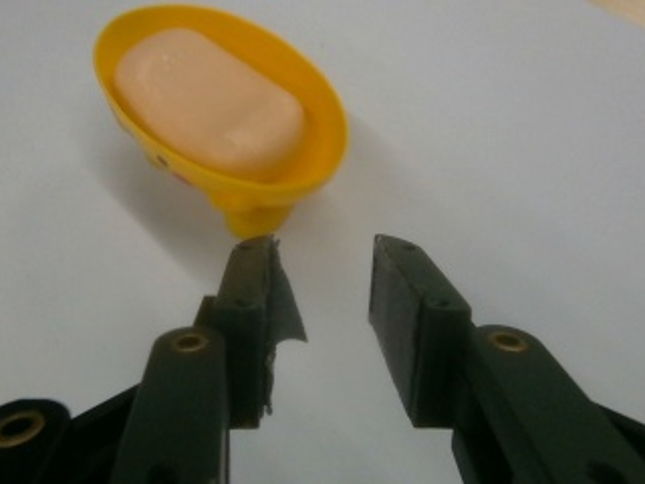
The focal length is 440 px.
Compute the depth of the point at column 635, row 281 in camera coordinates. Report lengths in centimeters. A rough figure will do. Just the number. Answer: 22
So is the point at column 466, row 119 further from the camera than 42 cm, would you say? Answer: no
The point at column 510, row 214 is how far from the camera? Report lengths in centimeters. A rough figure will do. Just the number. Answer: 23
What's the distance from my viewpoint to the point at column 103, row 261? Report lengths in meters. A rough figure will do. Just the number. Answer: 0.19
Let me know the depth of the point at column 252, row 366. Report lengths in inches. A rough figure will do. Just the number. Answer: 3
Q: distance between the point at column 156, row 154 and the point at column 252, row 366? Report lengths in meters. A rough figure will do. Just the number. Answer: 0.12
